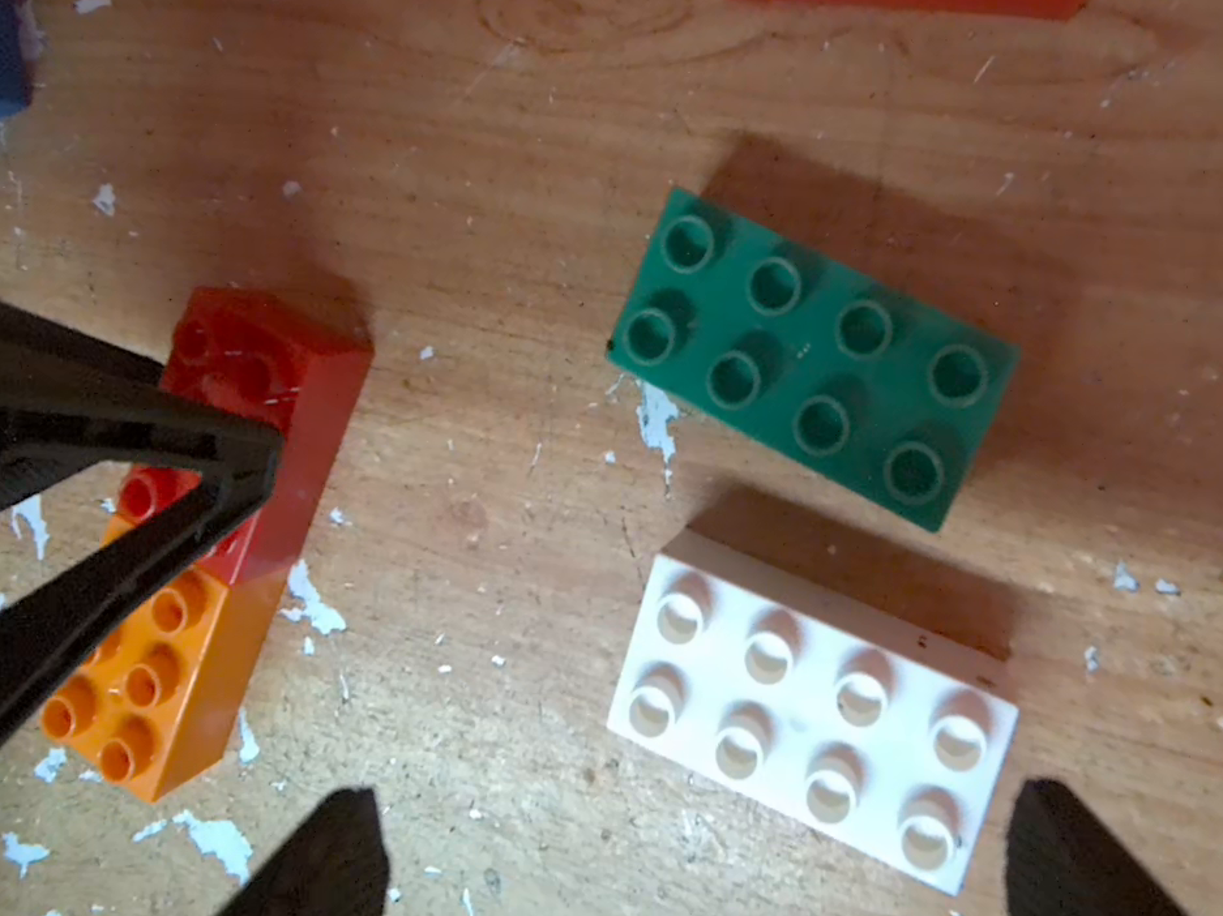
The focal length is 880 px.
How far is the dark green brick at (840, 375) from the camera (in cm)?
14.6
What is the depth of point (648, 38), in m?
0.177
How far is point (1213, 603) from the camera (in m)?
0.151
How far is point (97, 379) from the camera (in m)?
0.139
